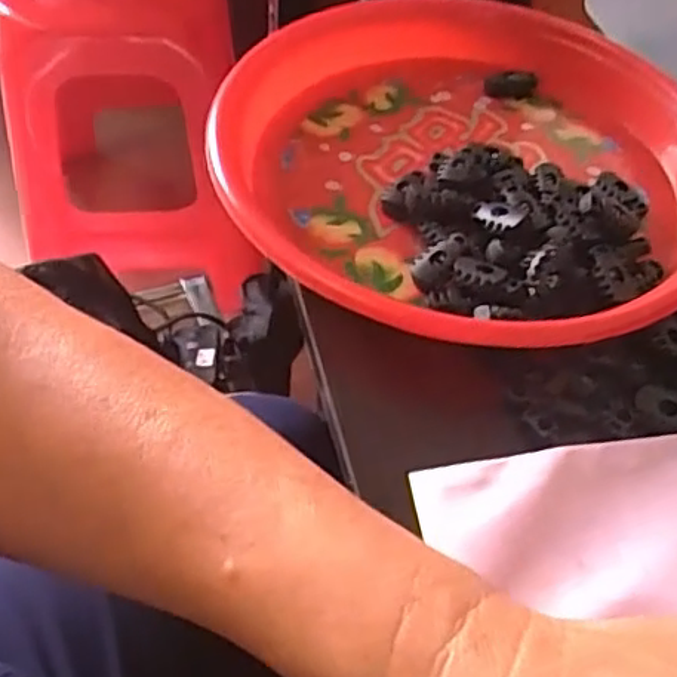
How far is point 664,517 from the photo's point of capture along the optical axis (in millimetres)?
292

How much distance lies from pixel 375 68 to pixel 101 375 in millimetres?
278

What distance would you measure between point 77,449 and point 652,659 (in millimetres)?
165

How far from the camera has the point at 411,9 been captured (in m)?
0.455

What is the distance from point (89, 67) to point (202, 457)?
3.050 ft

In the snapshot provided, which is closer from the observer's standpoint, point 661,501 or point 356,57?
point 661,501

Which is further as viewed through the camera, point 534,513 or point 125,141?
point 125,141

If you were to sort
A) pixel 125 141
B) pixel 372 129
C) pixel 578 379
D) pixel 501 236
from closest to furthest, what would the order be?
pixel 578 379, pixel 501 236, pixel 372 129, pixel 125 141

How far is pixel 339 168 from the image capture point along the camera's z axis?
1.329 ft

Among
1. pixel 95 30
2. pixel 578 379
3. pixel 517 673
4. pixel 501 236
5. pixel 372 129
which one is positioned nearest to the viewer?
pixel 517 673

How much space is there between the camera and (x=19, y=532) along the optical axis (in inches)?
10.12

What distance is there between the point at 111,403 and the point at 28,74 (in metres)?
0.911

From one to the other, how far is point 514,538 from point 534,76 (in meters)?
0.268

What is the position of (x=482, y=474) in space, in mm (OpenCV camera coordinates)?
(51, 49, 295)

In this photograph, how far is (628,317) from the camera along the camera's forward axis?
0.320 meters

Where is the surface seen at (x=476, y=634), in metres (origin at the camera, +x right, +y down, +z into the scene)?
(0.035, 0.075, 0.209)

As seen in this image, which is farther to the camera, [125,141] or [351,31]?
[125,141]

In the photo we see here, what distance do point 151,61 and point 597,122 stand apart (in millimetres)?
770

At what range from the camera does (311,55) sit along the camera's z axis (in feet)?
1.446

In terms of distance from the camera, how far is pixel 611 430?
31.1cm

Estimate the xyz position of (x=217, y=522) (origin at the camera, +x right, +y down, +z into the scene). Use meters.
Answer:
(-0.033, 0.051, 0.230)

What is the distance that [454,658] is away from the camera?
0.205m

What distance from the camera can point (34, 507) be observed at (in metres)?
0.249
